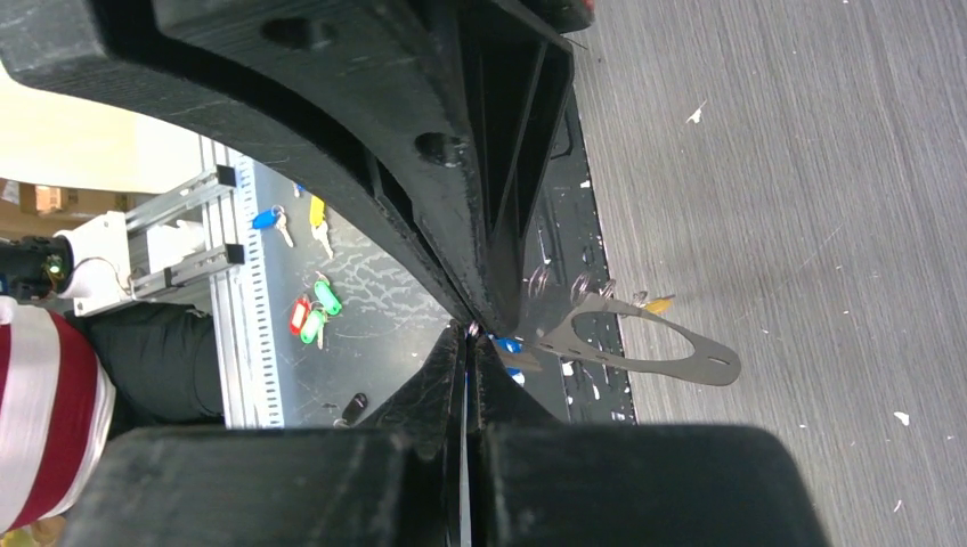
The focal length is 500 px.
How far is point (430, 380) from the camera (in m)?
0.100
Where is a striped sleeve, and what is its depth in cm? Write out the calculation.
Position in the image: (46, 422)
Edges: (57, 313), (57, 514)
Span in the image = 514 - 313 = 201 px
Real span: about 31.9 cm
Distance from the camera = focal length * real span / span in the image = 500 * 31.9 / 201 = 79.4 cm
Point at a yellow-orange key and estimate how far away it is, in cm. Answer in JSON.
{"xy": [657, 303], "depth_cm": 43.8}
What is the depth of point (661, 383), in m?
0.436
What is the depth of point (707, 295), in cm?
41.9
